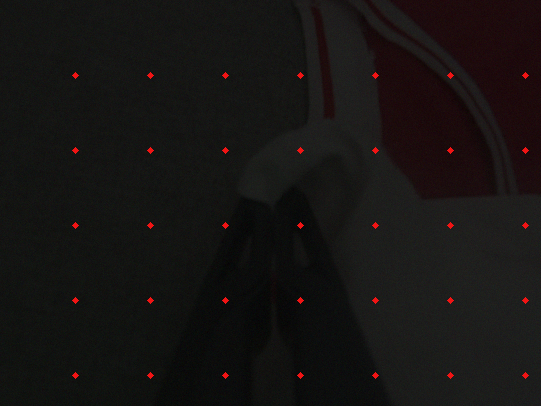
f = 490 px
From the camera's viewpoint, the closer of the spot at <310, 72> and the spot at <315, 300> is the spot at <315, 300>.
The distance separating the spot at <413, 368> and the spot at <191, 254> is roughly 6 centimetres.
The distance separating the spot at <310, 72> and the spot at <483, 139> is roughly 6 centimetres.
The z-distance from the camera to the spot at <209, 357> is 7 centimetres.
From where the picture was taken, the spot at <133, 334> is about 11 centimetres away.
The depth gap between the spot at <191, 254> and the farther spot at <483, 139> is 3 centimetres.
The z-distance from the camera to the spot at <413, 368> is 11 centimetres.
